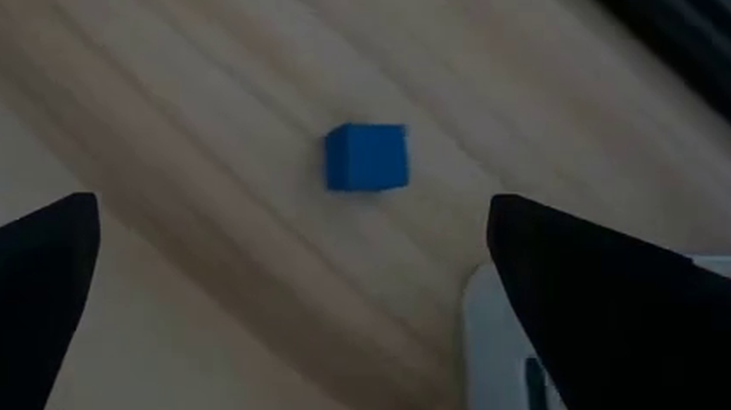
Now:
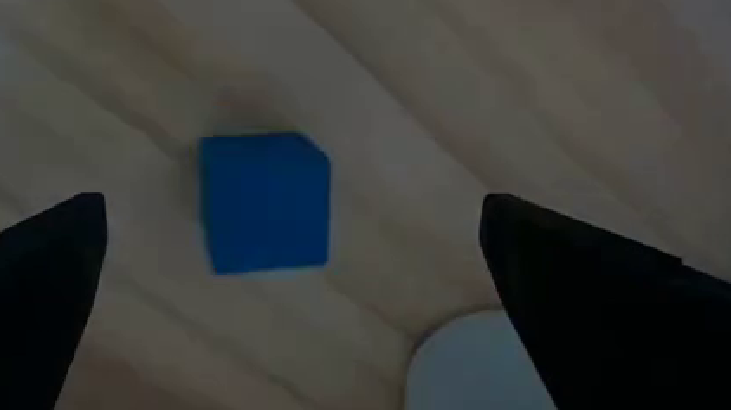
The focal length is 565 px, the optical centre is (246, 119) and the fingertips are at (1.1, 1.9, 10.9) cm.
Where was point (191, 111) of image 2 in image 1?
[318, 110]
